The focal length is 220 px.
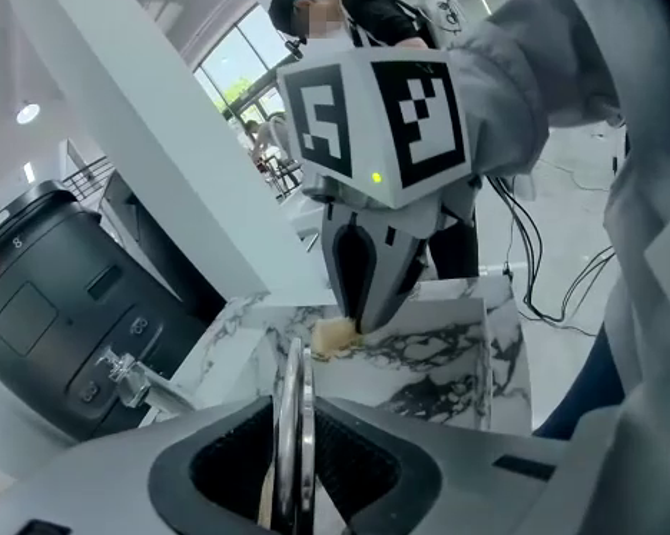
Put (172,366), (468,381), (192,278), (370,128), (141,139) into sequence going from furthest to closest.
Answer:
(192,278), (172,366), (141,139), (468,381), (370,128)

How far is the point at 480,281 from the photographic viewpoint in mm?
216

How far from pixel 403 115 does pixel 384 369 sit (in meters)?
0.36

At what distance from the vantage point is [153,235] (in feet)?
2.40

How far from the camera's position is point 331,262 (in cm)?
19.6

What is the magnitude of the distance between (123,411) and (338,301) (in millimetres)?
689

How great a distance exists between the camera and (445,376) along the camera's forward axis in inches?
11.75

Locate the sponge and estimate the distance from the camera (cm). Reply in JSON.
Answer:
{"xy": [332, 339], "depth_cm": 18.1}

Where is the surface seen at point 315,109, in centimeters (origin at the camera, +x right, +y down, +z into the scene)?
(-0.6, -7.7, 9.5)

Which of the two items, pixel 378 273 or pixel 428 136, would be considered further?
pixel 378 273

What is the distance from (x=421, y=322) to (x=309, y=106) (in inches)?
9.46

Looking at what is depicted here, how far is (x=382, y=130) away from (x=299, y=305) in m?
0.27

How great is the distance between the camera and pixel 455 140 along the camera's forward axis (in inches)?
3.89

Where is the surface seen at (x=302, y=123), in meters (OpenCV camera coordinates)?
(-0.015, -0.080, 0.110)

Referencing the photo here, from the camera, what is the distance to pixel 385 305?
15.8 centimetres

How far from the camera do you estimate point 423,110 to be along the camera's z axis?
83 millimetres

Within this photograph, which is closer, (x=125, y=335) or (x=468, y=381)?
(x=468, y=381)

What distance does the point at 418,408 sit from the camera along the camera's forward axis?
11.02 inches
